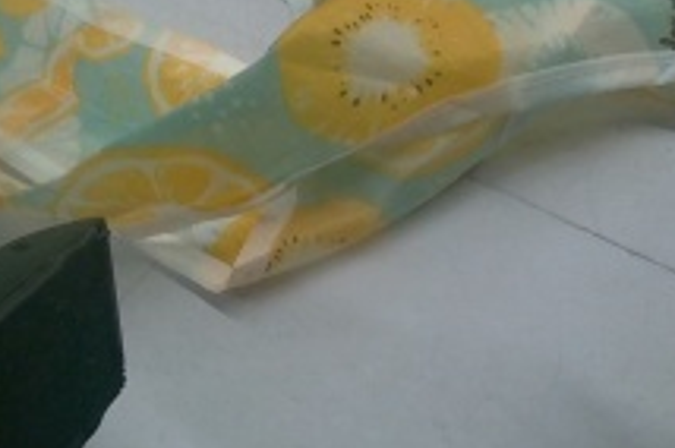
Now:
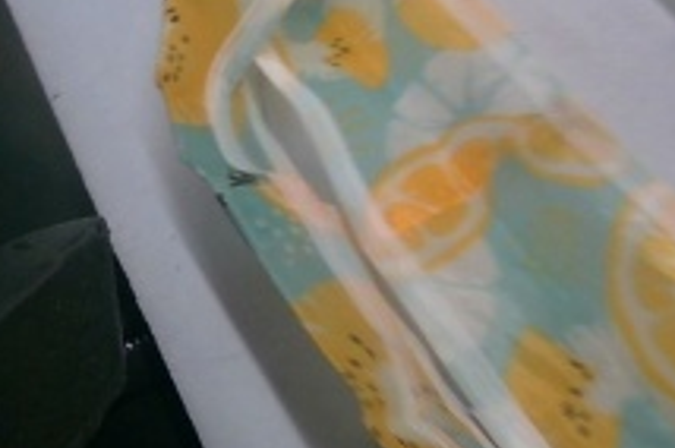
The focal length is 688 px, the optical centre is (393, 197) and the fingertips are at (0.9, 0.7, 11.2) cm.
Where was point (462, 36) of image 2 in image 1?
[36, 1]
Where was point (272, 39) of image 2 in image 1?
out of view
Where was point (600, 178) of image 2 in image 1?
[130, 44]
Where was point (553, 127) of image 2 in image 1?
[94, 26]
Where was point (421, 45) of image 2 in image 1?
[16, 20]
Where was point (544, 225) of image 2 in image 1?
[106, 88]
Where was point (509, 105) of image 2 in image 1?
[69, 26]
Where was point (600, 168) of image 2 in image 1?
[129, 38]
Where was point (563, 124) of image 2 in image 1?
[97, 21]
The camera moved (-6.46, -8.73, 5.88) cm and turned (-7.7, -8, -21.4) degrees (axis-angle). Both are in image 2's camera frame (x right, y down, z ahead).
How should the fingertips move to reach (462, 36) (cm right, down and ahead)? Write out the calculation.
Same point in image 1: (36, 1)
Lens distortion: small
With the camera's turn undone = (36, 1) rotated by (7.7, 8, 21.4) degrees = (243, -191)
Parallax in y = -191 - 36 = -227 px
Pixels from centre = -191 - 197 = -388 px
Depth = (focal length * move down - pixels from centre * move ahead) / parallax = (688 * (-8.73) - (-388) * 5.88) / (-227) = (-6006.24 - (-2281.44)) / (-227) = -3724.8 / (-227) = 16.4 cm
Right of the camera = (x - centre x) * depth / focal length = (462 - 393) * 16.4 / 688 = 1.6 cm
Down from the camera = (y - centre y) * depth / focal length = (36 - 197) * 16.4 / 688 = -3.8 cm
Offset = (right, down, depth) - fingertips = (1.6, -3.8, 16.4) - (0.9, 0.7, 11.2) = (0.7, -4.5, 5.2) cm
Between the fingers? no
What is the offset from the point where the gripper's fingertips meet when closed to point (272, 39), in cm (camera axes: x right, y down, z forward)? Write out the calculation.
Same point in image 1: out of view, so can't triangulate
Depth: about 16.2 cm
Right of the camera = (x - centre x) * depth / focal length = (272 - 393) * 16.2 / 688 = -2.8 cm
Down from the camera = (y - centre y) * depth / focal length = (39 - 197) * 16.2 / 688 = -3.7 cm
Offset = (right, down, depth) - fingertips = (-2.8, -3.7, 16.2) - (0.9, 0.7, 11.2) = (-3.7, -4.4, 5.0) cm
Between the fingers? no
